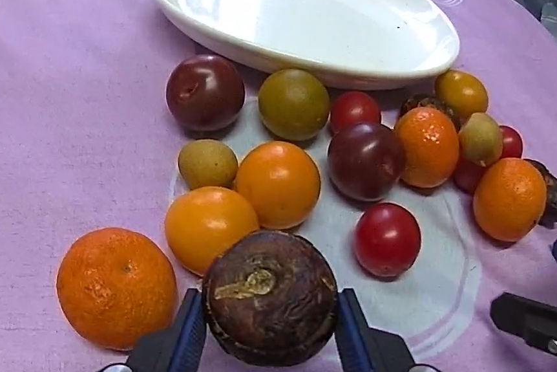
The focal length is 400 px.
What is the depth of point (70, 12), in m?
0.27
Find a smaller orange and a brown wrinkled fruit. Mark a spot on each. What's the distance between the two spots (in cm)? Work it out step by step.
Smaller orange: pixel (280, 178), depth ≈ 16.0 cm
Brown wrinkled fruit: pixel (269, 295), depth ≈ 10.9 cm
Offset across the image ≈ 3.6 cm
Depth offset = 16.0 - 10.9 = 5.1 cm
Total distance = √(offset across the image² + depth offset²) = √(3.6² + 5.1²) = 6.2 cm
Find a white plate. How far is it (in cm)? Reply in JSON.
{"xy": [265, 2], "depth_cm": 30.9}
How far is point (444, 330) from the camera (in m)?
0.16
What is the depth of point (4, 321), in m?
0.13
